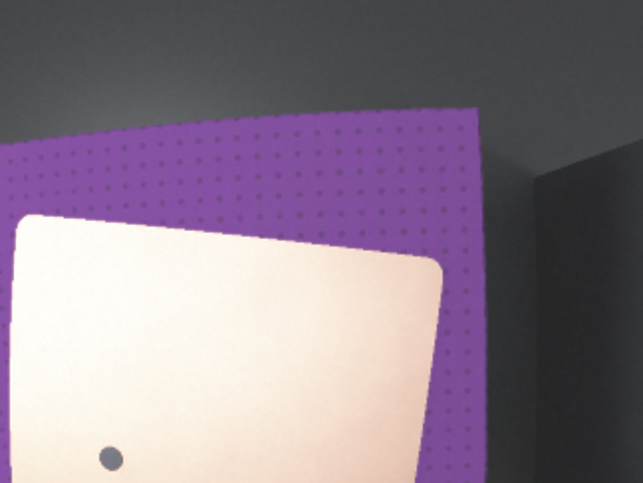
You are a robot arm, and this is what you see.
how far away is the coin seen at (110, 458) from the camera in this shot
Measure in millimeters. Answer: 473 mm
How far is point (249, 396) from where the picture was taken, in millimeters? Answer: 465 mm
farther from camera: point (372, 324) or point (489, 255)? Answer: point (489, 255)
